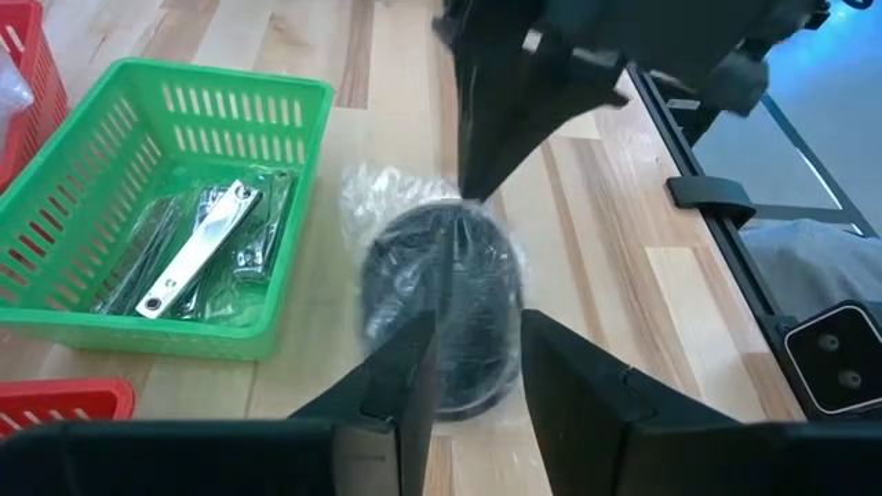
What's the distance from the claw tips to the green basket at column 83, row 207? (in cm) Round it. 20 centimeters
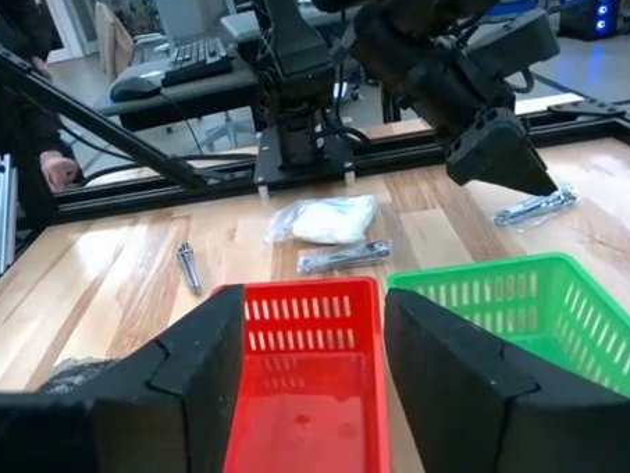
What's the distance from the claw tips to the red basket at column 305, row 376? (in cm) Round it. 22 centimeters
